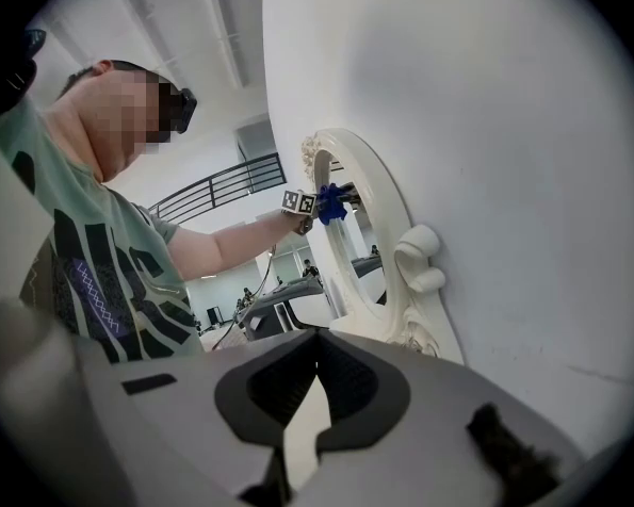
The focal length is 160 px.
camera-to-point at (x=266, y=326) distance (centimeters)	115.3
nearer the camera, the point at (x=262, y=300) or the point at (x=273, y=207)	point at (x=262, y=300)
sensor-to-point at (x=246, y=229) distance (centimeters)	48.5
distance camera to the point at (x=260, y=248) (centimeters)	50.8
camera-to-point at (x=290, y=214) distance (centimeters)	49.0
